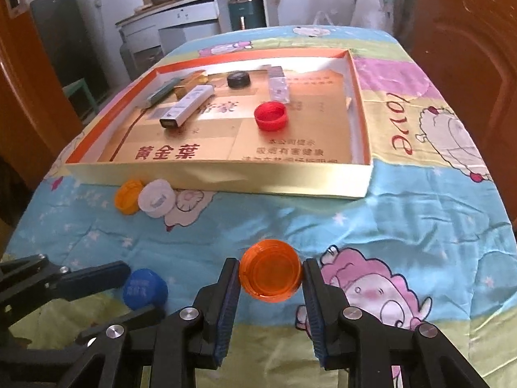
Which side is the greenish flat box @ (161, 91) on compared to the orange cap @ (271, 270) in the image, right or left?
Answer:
left
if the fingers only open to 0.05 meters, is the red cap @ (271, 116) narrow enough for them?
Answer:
yes
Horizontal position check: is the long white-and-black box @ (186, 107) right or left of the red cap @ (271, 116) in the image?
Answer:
left
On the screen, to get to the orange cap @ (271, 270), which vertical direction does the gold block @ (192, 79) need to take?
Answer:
down
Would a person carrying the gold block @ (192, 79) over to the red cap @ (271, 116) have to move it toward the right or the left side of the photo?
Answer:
right
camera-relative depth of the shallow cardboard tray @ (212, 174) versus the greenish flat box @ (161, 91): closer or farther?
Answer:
closer
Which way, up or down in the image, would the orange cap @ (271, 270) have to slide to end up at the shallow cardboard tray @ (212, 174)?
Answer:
up
